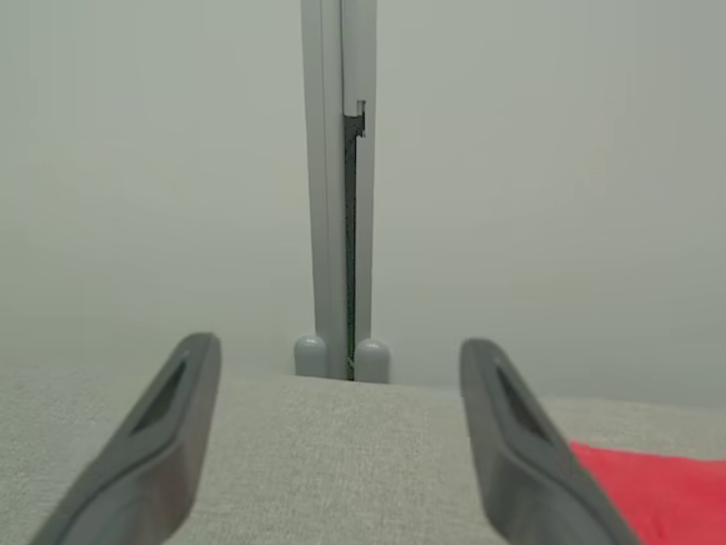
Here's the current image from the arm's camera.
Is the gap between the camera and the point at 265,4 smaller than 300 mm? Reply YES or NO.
NO.

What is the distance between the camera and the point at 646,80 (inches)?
I'd say 21.1 in.

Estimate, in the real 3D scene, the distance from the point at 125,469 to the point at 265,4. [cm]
It comes to 55.5 cm.

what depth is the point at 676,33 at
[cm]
It's about 51.8 cm away.

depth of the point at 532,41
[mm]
It's roughly 540 mm from the lens.

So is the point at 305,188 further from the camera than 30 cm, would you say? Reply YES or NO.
YES.

